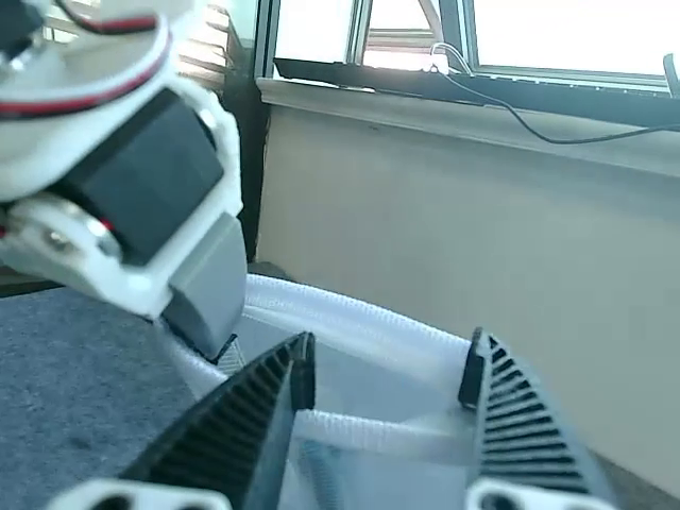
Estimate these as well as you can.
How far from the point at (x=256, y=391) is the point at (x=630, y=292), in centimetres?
38.3 cm
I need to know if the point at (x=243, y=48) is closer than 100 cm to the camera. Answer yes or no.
yes
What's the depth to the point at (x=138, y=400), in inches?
13.4 in
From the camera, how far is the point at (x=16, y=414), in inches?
12.2 in
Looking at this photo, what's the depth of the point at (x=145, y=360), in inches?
15.0 in
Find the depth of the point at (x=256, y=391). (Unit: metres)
0.099 m
